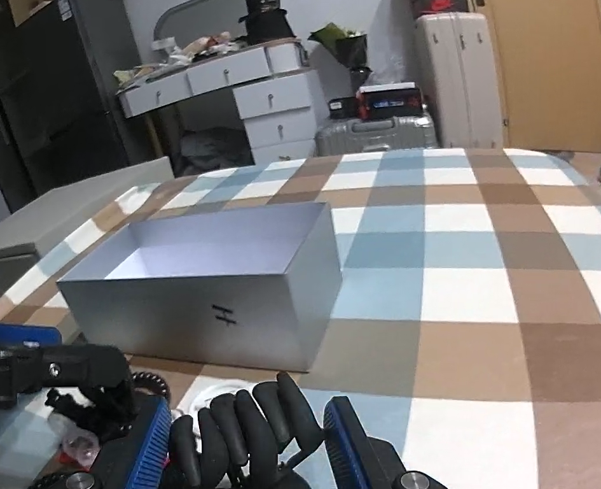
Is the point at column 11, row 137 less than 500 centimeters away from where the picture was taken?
yes
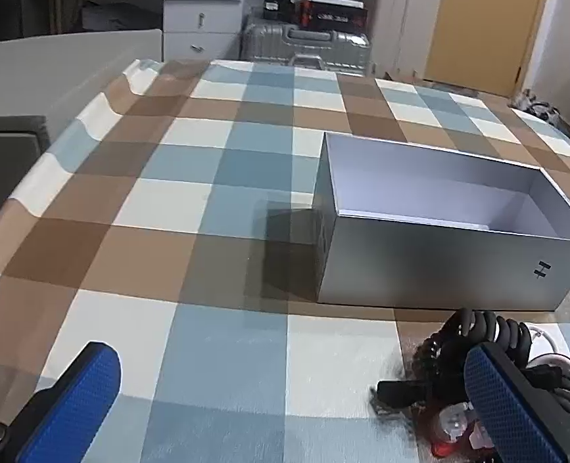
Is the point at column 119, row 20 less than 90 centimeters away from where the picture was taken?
no
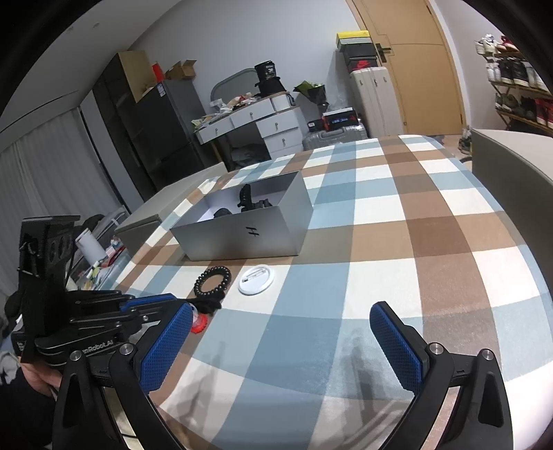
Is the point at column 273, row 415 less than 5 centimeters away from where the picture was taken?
no
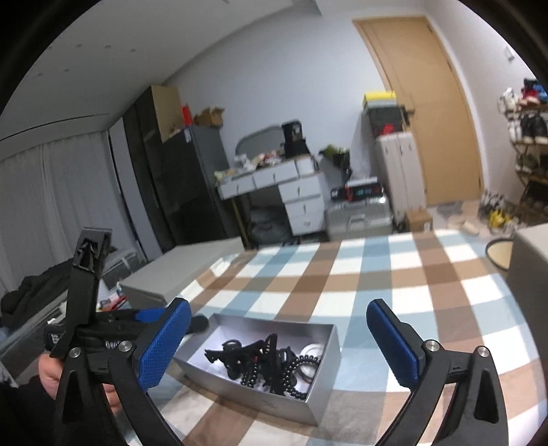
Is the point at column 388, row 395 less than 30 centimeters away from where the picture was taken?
yes
